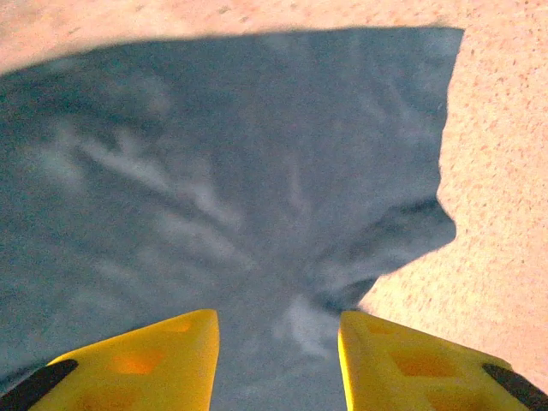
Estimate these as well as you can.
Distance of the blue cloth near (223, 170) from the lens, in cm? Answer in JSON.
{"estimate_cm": 17.9}
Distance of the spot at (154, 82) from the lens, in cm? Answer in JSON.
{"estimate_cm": 15.3}
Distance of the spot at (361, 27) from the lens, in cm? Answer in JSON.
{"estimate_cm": 18.4}
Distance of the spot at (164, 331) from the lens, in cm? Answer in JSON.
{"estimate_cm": 7.6}
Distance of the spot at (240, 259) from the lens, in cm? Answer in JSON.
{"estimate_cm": 19.9}
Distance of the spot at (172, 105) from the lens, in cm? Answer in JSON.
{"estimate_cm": 15.9}
